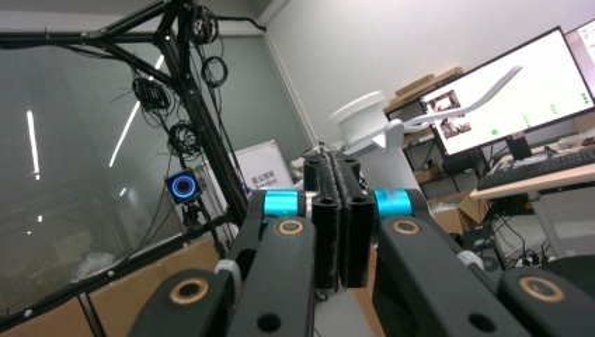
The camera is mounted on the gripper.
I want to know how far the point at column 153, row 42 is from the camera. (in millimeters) Approximately 1548 millimeters.
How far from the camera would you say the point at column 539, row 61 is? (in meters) 1.231 meters.
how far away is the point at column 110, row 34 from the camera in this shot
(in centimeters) Roughly 135.8 centimeters.
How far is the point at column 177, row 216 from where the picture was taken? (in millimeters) The depth is 2685 millimeters.
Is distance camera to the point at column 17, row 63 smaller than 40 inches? nope
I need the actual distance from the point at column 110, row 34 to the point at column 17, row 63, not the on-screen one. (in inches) It's about 67.8 inches.
